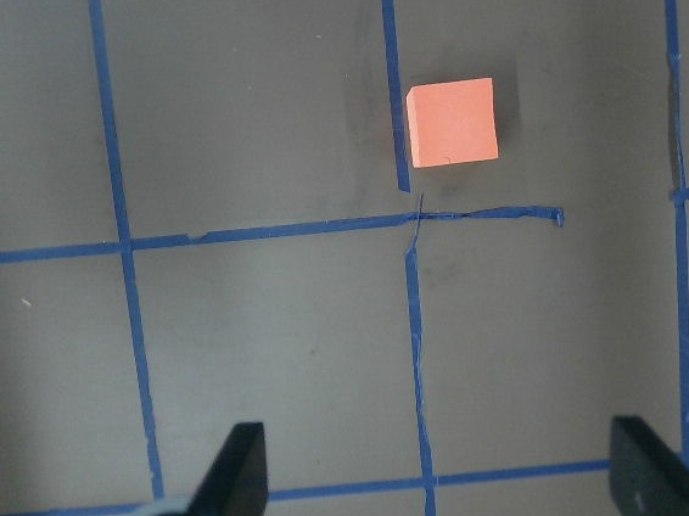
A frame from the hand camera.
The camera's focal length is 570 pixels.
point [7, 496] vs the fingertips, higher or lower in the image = lower
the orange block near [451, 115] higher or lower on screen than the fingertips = higher
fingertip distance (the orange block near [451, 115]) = 0.304 meters
